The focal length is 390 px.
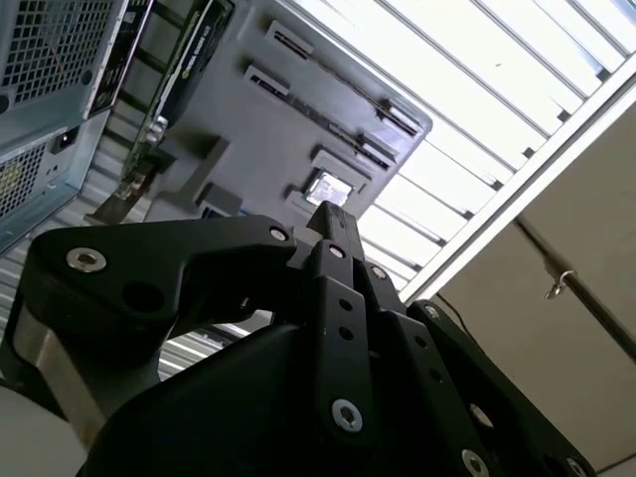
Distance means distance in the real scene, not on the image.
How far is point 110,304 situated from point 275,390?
3.2cm

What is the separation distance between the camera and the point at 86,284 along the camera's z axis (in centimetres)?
6.5

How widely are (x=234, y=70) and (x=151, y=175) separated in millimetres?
112

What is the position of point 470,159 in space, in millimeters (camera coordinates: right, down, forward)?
(143, -73, 366)

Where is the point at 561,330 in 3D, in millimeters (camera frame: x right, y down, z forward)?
(962, 364, 1529)

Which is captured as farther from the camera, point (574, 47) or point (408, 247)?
point (408, 247)

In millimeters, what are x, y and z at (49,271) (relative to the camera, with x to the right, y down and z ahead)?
(-44, 6, 65)

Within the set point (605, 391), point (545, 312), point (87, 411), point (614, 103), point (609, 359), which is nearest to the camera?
point (87, 411)

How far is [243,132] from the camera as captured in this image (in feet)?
1.135

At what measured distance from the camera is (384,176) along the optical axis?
14.42 inches

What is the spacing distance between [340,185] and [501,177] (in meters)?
0.156

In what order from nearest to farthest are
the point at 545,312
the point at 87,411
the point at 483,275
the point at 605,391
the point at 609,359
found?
the point at 87,411
the point at 483,275
the point at 545,312
the point at 609,359
the point at 605,391

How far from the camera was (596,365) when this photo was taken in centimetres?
163.4

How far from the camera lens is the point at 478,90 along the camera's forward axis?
13.10 inches

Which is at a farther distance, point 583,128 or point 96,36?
point 583,128

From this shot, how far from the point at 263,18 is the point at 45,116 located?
0.169m

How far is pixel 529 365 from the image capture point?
1.640 metres

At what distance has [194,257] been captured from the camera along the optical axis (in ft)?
0.284

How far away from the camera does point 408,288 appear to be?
44.6 centimetres

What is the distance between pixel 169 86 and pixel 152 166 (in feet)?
0.323

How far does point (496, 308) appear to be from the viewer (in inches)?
57.49

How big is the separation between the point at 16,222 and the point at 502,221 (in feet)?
1.426

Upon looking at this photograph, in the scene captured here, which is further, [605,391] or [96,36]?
[605,391]
